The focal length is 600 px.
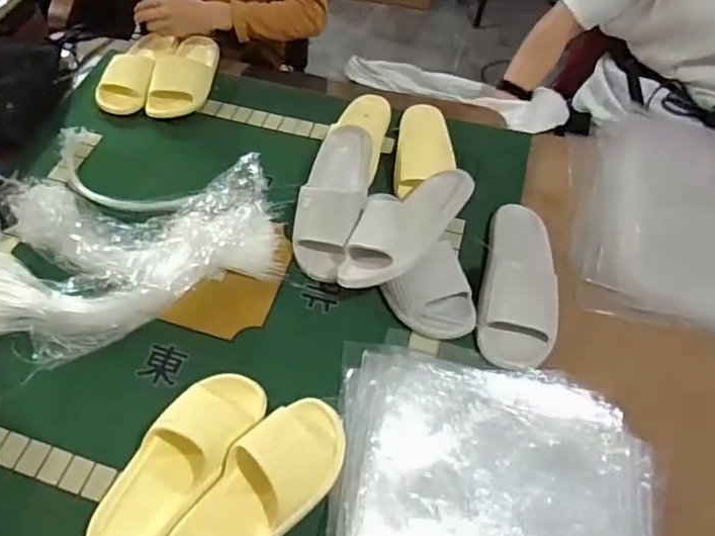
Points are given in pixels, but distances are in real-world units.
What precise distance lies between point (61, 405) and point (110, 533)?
0.621 ft

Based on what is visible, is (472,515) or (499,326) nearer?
(472,515)

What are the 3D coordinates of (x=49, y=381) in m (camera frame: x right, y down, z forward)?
(-0.403, 0.148, 0.764)

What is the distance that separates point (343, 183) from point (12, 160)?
1.974 ft

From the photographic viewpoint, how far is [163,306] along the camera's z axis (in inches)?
31.57

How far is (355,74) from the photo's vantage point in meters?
1.092

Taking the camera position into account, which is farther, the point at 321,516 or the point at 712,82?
the point at 712,82

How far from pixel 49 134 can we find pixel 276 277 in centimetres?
53.0

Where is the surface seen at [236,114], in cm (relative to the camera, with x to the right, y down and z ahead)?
(-22.1, -27.9, 105.4)

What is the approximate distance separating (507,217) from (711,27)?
545 millimetres

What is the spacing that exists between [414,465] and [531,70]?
0.795 m

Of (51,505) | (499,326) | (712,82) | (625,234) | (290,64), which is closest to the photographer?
(51,505)

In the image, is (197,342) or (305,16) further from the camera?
(305,16)

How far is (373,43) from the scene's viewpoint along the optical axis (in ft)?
6.802

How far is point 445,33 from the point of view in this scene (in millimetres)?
2116

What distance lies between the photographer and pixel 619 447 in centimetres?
73.4

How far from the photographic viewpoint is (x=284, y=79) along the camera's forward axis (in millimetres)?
1320

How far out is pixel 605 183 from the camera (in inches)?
38.03

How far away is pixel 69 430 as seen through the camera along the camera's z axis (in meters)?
0.736

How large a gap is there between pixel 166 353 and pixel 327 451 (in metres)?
0.256

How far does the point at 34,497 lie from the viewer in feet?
2.232

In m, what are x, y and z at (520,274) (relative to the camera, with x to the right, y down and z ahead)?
(0.215, 0.007, 0.814)

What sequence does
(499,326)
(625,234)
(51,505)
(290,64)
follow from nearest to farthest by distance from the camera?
(51,505) < (499,326) < (625,234) < (290,64)
